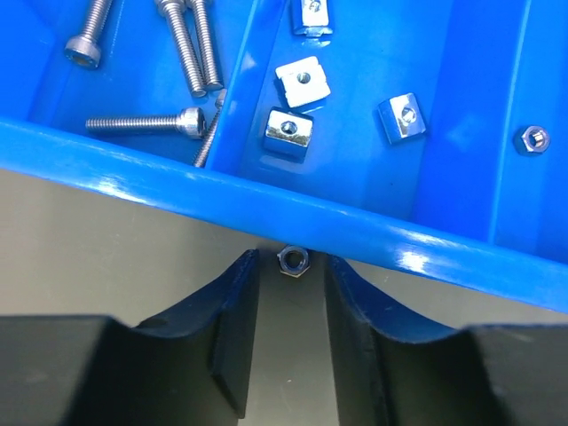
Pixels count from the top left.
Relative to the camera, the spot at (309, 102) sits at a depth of 6.1 in.
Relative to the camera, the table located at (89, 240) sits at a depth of 5.8 in.
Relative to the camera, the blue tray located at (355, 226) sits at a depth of 2.9 in.
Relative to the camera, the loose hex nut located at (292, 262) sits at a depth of 6.0 in.
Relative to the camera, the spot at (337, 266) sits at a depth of 4.7 in.
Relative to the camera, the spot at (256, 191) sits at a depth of 2.8 in.
